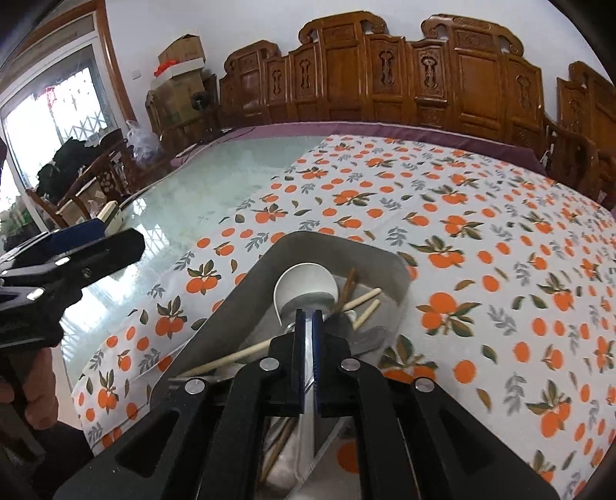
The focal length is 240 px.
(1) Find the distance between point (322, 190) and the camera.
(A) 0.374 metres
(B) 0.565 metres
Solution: (A) 0.374 metres
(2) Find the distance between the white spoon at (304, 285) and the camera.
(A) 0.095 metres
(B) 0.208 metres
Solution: (B) 0.208 metres
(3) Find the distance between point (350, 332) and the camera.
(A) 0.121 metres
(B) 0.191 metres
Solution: (B) 0.191 metres
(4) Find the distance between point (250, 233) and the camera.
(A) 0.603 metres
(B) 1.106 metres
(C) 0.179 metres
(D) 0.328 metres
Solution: (D) 0.328 metres
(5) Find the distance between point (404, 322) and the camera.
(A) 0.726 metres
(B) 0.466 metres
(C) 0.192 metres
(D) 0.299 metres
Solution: (C) 0.192 metres
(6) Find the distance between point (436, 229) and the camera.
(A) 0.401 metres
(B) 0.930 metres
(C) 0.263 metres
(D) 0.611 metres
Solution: (C) 0.263 metres
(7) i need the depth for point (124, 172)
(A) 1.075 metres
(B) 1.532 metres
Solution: (A) 1.075 metres
